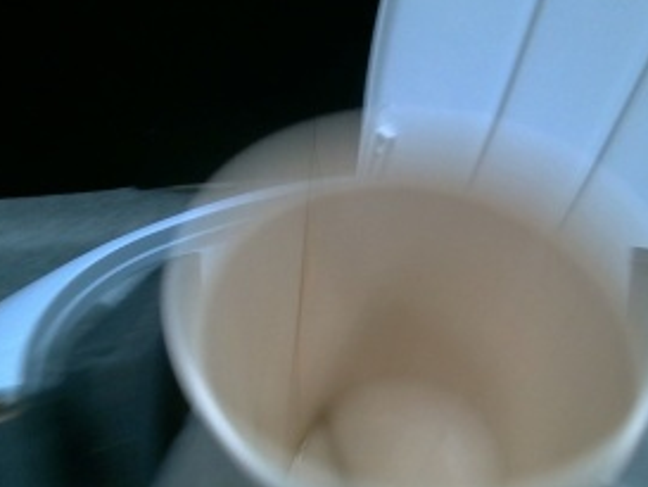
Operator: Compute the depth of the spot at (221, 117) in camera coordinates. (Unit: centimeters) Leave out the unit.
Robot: 137
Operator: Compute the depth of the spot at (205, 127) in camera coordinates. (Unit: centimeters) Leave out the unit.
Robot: 138
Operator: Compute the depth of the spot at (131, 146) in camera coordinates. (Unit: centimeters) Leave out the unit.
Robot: 137
